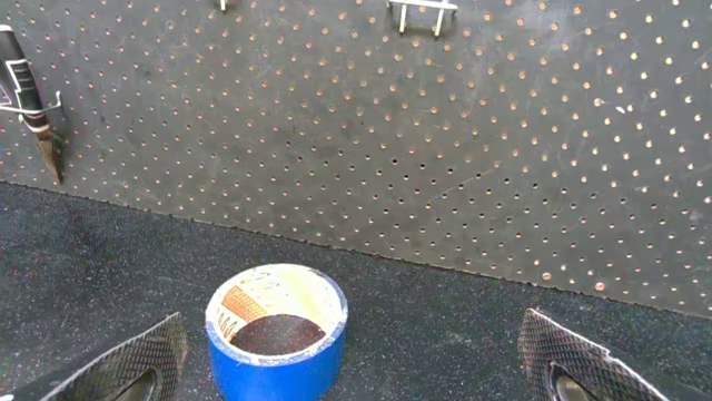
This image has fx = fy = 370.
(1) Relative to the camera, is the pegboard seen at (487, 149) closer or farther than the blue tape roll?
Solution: farther
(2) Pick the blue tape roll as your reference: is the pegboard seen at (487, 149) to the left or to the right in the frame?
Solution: right
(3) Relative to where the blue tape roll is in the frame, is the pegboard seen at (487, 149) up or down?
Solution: up
